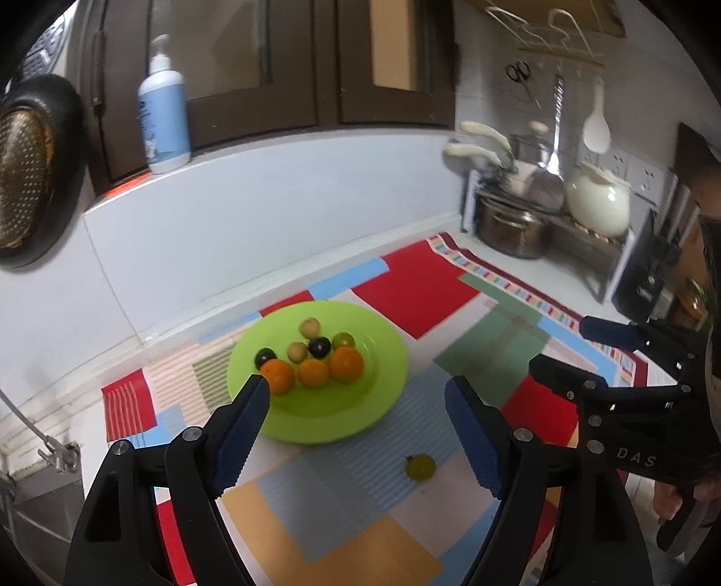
(1) How far off is pixel (197, 309) from whoever took this picture? Answer in a sentence.
Solution: I'd estimate 34.9 cm.
(2) How far does the camera sit from pixel (157, 452)? Tell me briefly.
Solution: Close to 6.2 cm.
(3) how much farther is pixel (326, 384) compared to pixel (303, 538)
Tell me briefly.
Solution: Close to 13.5 cm.
(4) Which one is more in the foreground, pixel (356, 149) or pixel (495, 157)? Tell me briefly.
Solution: Should be pixel (356, 149).
(5) Quick one: depth of pixel (184, 227)? Tell me briefly.
Solution: About 28.7 cm from the camera.
(6) what's the real distance pixel (356, 149) to pixel (303, 538)
Tell me briefly.
Solution: Somewhere around 49.7 cm.
